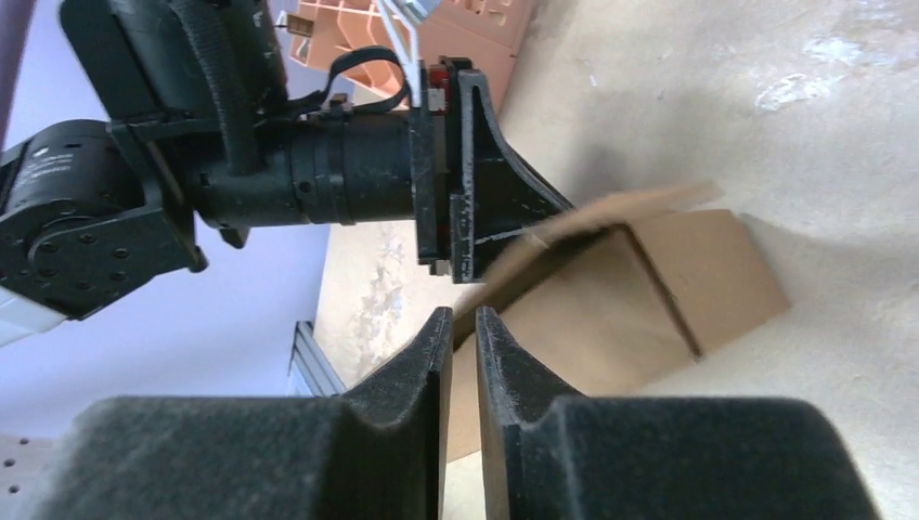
> Could you tell me how far to the left or right the organizer near 474,29 is from the fingers in mm? No need to be exact.
6 mm to the right
> Can you tell me the distance from the gripper's fingers to the cardboard near 633,282 in mm? No need to be exact.
59 mm
> How far is the organizer near 474,29 in front of your fingers, counting only the direction they point in mm? No need to be exact.
256 mm
